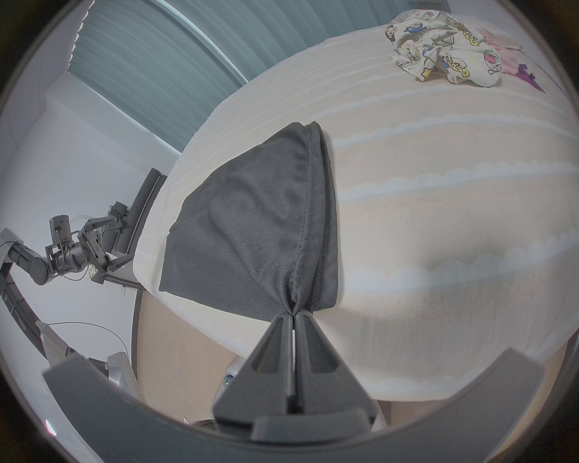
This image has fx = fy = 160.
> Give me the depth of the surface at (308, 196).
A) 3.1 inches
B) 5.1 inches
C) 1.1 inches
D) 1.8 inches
B) 5.1 inches
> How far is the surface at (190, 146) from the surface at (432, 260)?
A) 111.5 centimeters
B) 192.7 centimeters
A) 111.5 centimeters
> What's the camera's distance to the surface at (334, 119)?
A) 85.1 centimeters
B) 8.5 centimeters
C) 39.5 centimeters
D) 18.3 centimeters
D) 18.3 centimeters
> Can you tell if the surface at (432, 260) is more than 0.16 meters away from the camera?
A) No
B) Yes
A) No
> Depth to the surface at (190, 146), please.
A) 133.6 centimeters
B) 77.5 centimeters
B) 77.5 centimeters
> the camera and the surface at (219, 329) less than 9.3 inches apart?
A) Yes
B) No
A) Yes
